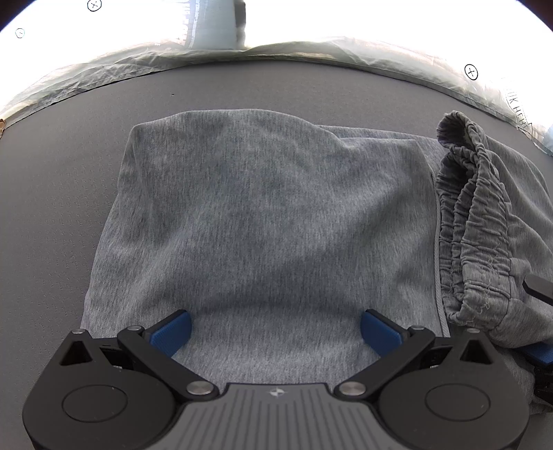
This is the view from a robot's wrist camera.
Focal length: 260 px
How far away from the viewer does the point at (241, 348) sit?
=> The distance from the camera to the point at (241, 348) is 5.6 inches.
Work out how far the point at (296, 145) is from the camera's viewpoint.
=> The point at (296, 145) is at a depth of 6.7 inches.
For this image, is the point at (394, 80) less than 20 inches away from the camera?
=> yes
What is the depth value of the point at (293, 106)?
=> The distance between the lens and the point at (293, 106) is 9.2 inches.
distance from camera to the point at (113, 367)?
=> Looking through the camera, the point at (113, 367) is about 2.4 inches away.
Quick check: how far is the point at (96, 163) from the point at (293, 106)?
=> Measured point to point, the point at (96, 163) and the point at (293, 106) are 8.3 inches apart.
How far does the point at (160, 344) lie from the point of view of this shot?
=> The point at (160, 344) lies at roughly 3.9 inches from the camera.
